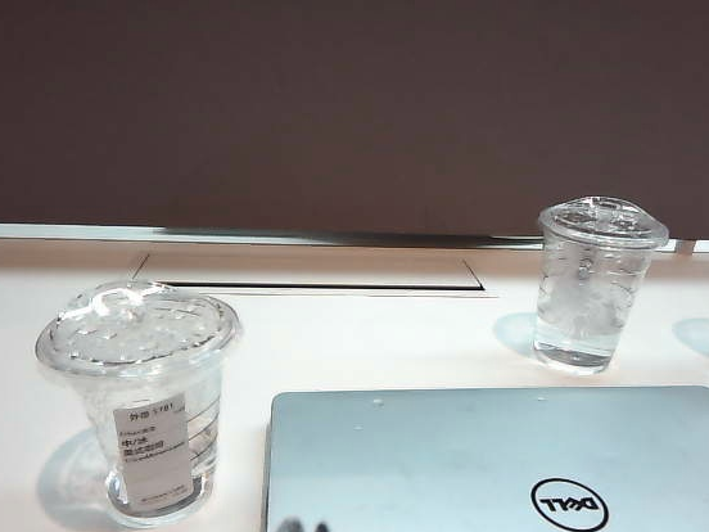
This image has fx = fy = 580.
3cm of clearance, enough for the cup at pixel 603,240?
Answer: no
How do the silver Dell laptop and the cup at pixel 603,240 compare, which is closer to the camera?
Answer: the silver Dell laptop
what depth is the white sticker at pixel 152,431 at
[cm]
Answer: about 28cm
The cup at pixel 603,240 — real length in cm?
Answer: about 15cm
